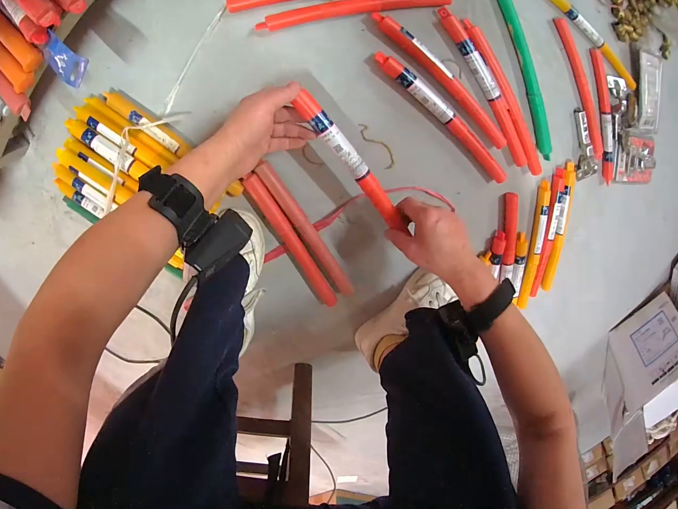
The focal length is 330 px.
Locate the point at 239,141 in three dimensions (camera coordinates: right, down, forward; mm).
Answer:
(-83, -98, 258)

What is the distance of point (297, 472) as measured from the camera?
42.2 cm

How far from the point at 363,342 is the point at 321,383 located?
6.31 inches

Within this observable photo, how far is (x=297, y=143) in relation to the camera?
1.128 feet

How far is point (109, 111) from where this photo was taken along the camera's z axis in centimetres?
30.6

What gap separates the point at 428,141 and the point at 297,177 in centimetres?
17.9

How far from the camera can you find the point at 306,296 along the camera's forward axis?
52.4 centimetres

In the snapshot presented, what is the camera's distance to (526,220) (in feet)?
1.55

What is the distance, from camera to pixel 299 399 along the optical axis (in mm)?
534

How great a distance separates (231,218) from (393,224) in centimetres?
20.6

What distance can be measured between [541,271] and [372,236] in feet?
1.07

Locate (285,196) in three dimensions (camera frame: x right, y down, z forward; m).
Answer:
(-0.067, -0.074, 0.406)

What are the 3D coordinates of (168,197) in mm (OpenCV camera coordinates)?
(-125, -44, 215)

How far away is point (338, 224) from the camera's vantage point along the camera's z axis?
45.2 cm

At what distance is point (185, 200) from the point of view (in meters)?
0.23

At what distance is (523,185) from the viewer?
445 mm

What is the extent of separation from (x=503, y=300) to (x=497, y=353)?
0.181 feet
